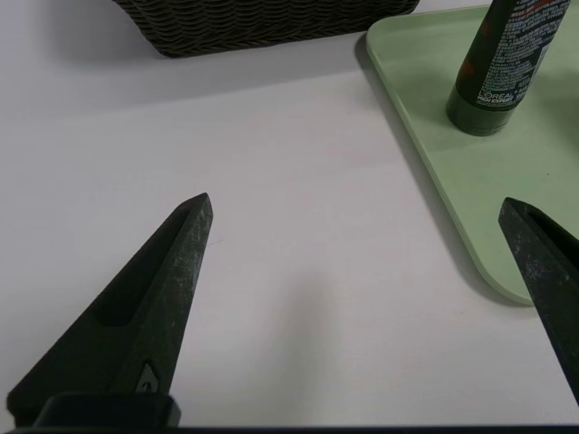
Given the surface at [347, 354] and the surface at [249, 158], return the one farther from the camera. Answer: surface at [249, 158]
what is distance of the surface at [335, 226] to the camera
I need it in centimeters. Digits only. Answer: 24.5
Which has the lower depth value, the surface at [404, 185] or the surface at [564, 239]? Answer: surface at [564, 239]
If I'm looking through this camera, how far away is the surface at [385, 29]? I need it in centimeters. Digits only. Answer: 33.3
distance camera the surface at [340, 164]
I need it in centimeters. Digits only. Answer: 27.1
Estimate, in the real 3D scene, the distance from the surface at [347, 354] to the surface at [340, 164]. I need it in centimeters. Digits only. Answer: 12.8
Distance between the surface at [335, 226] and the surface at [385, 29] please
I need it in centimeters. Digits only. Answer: 19.9
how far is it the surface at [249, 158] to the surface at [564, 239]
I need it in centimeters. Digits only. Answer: 21.3
